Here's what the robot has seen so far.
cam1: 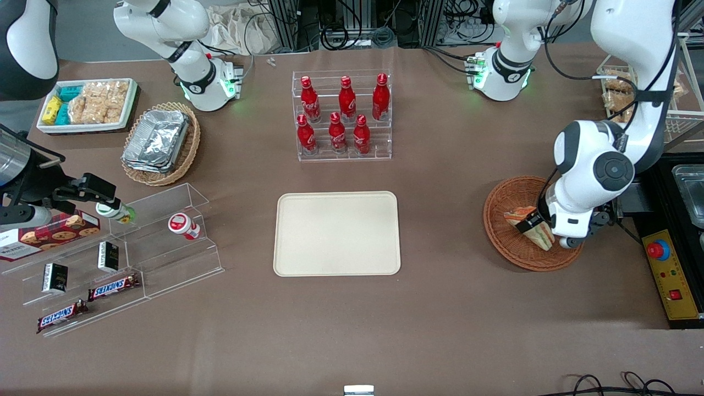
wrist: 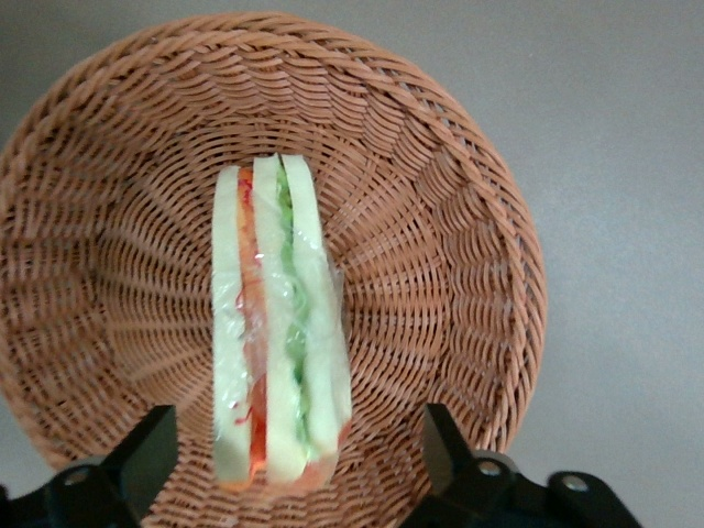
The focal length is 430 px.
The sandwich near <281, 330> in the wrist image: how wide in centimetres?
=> 5.1cm
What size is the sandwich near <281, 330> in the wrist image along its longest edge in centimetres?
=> 14.2cm
